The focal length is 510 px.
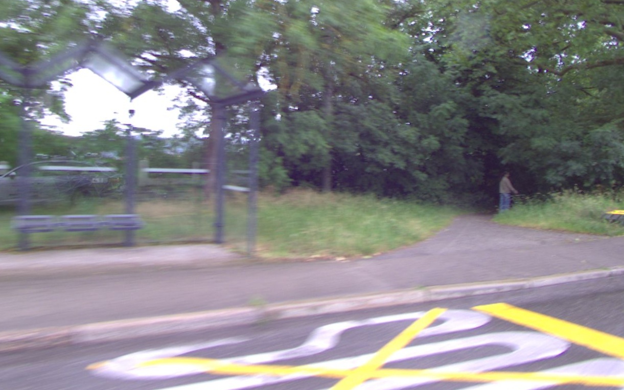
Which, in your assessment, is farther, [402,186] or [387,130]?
[402,186]

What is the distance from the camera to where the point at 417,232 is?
9558mm

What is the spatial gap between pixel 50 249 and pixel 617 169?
15614 mm

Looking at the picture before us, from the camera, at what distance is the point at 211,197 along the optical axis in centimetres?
1256

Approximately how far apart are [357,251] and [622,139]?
1077 cm

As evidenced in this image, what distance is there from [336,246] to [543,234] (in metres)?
5.17

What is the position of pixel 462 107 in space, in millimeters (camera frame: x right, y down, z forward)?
(5609, -3209, 19745)

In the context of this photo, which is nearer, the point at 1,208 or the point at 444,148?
the point at 1,208

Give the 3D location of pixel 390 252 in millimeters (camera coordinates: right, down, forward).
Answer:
(1204, 859, 8185)

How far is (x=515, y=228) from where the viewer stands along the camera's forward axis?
458 inches

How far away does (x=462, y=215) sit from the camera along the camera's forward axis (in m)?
15.9

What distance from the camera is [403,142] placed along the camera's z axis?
1749 cm

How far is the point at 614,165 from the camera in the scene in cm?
1529

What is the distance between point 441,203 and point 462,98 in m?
3.79

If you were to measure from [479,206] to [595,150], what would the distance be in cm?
637

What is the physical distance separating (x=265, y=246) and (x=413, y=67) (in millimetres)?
12727

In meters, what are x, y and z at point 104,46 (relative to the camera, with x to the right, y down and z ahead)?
(-2.65, -1.82, 6.15)

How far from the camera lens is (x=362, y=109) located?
53.0 feet

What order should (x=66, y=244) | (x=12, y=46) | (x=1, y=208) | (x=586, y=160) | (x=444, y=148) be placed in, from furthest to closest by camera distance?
(x=444, y=148), (x=586, y=160), (x=1, y=208), (x=12, y=46), (x=66, y=244)

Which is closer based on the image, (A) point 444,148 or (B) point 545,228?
(B) point 545,228

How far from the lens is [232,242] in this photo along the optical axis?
330 inches

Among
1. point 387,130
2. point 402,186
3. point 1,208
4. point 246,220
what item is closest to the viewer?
point 246,220

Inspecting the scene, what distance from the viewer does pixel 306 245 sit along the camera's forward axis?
311 inches
